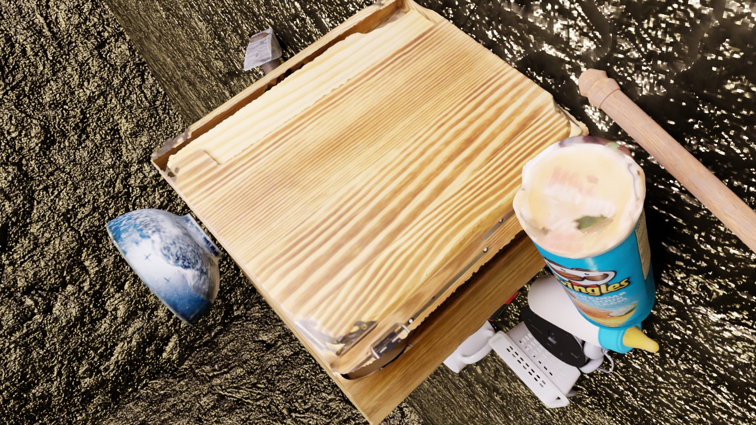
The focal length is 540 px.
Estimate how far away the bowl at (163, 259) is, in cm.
47.7
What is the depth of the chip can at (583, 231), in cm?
40.1
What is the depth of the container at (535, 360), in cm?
77.4
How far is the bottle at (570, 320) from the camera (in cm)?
56.1
